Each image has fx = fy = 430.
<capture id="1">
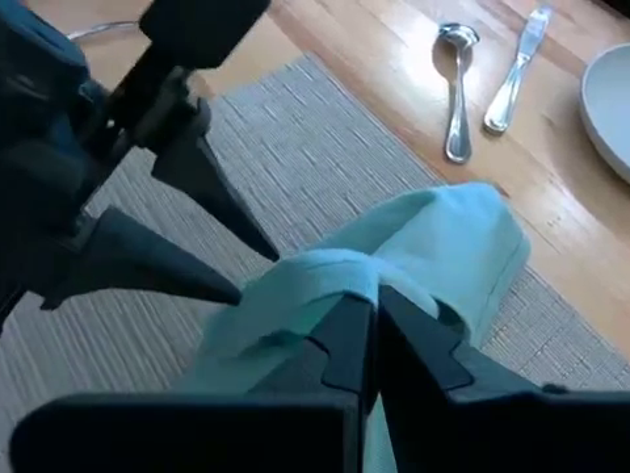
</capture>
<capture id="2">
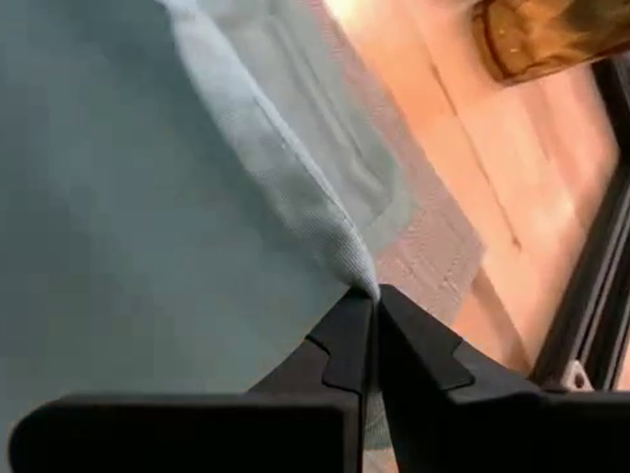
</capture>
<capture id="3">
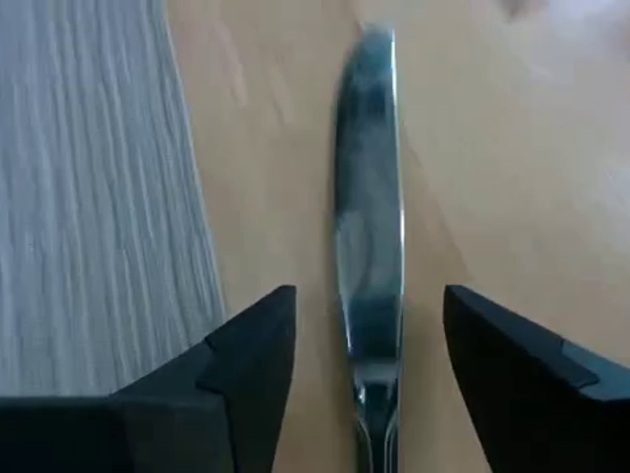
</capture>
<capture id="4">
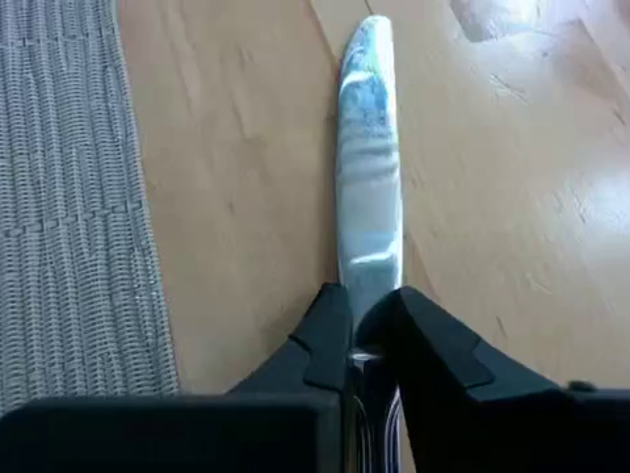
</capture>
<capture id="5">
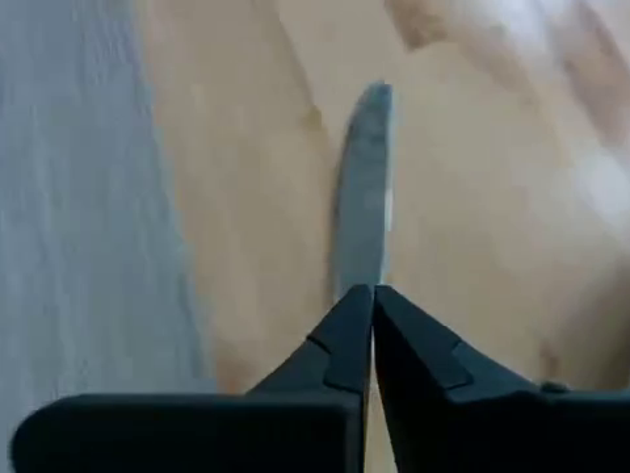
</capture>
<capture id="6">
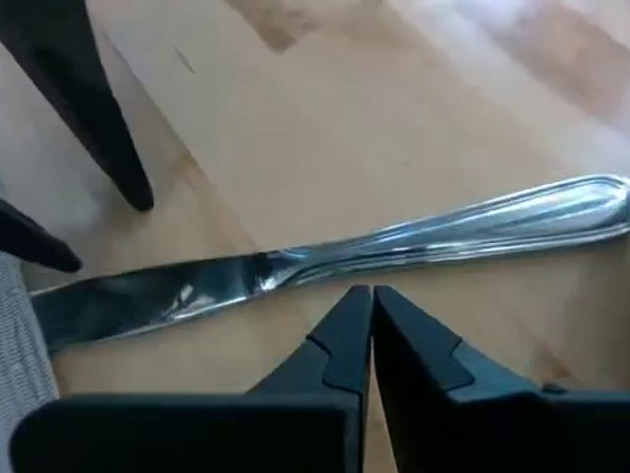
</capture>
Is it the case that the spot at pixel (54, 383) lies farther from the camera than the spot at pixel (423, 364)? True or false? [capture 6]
true
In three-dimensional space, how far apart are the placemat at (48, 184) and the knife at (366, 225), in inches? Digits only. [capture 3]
4.1
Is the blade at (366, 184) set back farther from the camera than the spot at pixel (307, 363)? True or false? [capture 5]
true
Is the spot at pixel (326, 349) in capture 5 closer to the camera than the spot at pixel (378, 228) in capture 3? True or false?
true
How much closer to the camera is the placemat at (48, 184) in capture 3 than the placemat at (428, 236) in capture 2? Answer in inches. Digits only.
3.1
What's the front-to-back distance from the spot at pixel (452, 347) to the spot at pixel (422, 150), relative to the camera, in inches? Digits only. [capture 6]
3.4
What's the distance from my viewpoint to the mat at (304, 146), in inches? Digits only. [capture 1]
13.3
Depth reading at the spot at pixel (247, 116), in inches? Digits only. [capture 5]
7.6
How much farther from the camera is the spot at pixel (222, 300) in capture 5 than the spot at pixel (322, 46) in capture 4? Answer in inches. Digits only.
2.3
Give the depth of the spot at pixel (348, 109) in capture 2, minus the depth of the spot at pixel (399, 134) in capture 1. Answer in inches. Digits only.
-5.9
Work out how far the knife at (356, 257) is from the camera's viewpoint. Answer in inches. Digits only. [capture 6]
5.5
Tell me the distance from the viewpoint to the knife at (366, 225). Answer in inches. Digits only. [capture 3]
5.0
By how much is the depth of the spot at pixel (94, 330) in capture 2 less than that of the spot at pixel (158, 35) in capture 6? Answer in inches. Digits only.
2.9
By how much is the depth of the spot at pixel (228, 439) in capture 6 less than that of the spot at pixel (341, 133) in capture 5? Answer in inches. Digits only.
6.2
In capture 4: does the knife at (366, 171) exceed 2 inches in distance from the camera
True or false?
true
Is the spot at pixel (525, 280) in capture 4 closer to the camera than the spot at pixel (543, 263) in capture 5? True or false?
true
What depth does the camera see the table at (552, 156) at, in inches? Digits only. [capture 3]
5.4
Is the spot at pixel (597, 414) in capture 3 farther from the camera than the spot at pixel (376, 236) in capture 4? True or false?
false
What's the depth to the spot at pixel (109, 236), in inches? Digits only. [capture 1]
6.7
